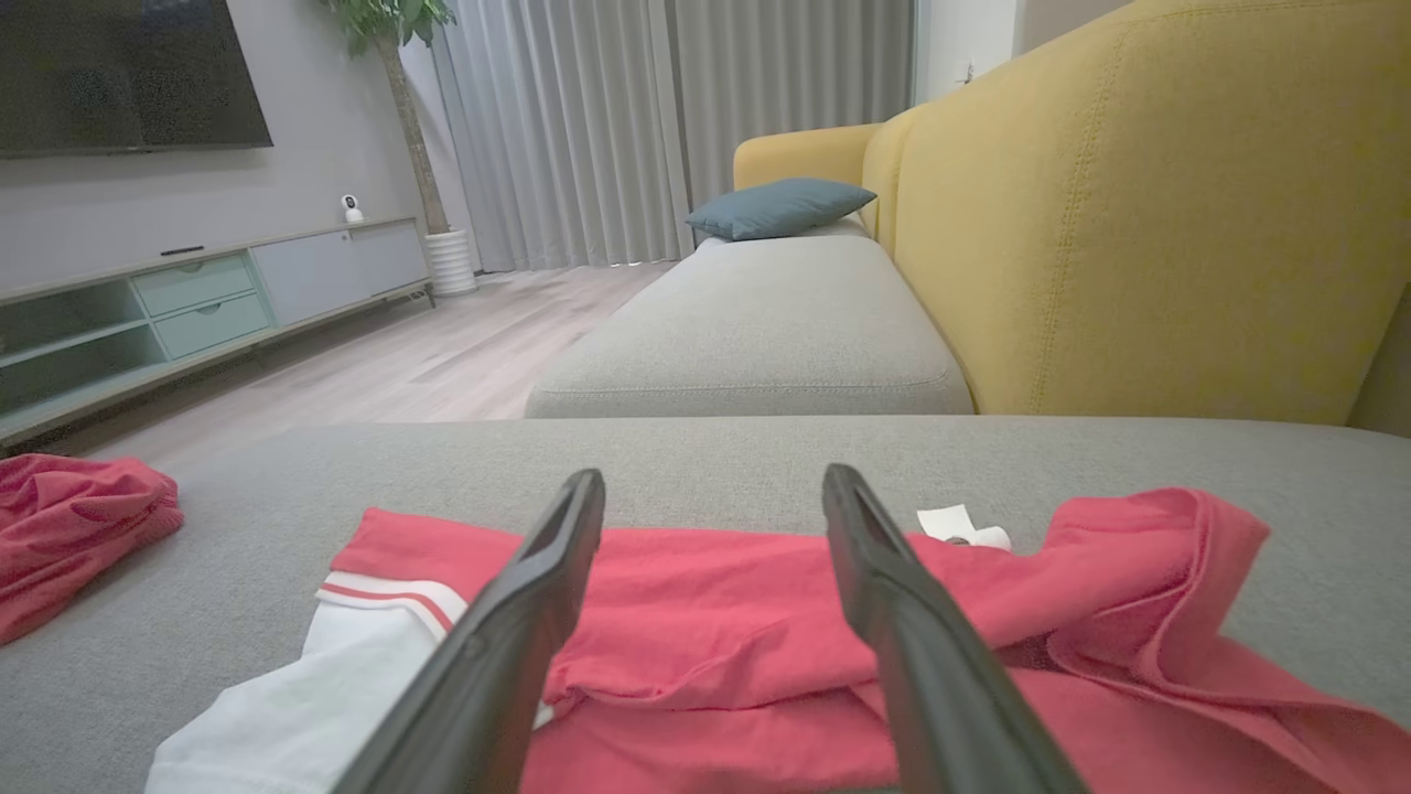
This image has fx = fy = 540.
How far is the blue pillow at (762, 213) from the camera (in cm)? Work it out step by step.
Physical size ≈ 51.8 cm
Endpoints: (699, 229), (861, 188)
Apparent size = sqrt((861 - 699)^2 + (229 - 188)^2) = 167 px
Depth = focal length * physical size / apparent size = 540 * 51.8 / 167 = 167.5 cm
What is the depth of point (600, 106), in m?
3.414
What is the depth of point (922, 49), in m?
2.715
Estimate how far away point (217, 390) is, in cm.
202.0
